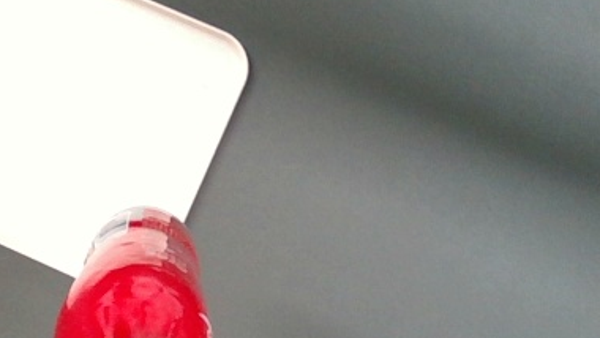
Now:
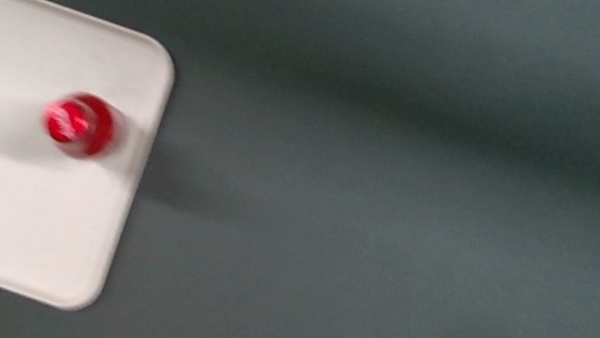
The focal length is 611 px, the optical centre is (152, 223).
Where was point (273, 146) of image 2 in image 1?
[344, 152]
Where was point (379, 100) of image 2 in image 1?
[457, 114]
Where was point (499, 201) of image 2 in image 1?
[573, 226]
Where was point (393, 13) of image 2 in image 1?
[479, 27]
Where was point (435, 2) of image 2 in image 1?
[523, 18]
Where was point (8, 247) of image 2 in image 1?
[71, 232]
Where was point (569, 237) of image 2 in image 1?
out of view
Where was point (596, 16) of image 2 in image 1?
out of view
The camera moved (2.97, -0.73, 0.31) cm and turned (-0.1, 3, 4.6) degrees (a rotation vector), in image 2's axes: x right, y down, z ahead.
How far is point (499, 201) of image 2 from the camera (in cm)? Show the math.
Same point in image 1: (573, 226)
Lens distortion: too large to triangulate
Estimated depth ≈ 57.2 cm
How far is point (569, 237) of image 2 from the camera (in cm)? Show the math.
Same point in image 1: out of view, so can't triangulate
Estimated depth ≈ 57.5 cm
